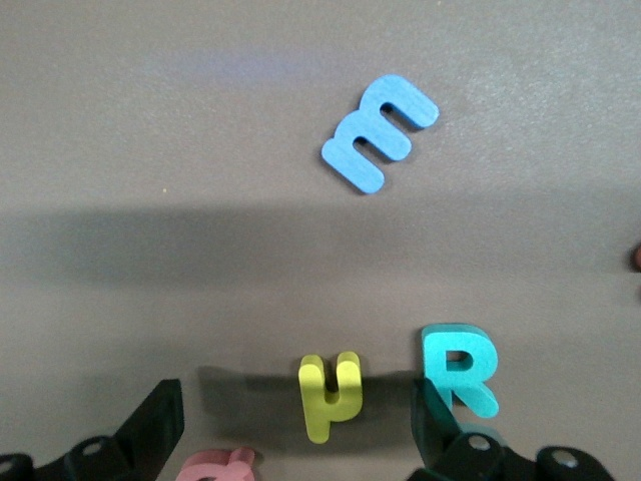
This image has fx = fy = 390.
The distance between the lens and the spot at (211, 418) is 16.0 cm.
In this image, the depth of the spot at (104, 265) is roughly 15.1 cm.
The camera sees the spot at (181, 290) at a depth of 15.1 cm.
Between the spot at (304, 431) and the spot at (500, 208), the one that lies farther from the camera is the spot at (304, 431).
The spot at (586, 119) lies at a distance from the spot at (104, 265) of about 18.3 cm.
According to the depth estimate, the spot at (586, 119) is 12.9 cm from the camera.
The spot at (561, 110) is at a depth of 12.9 cm.
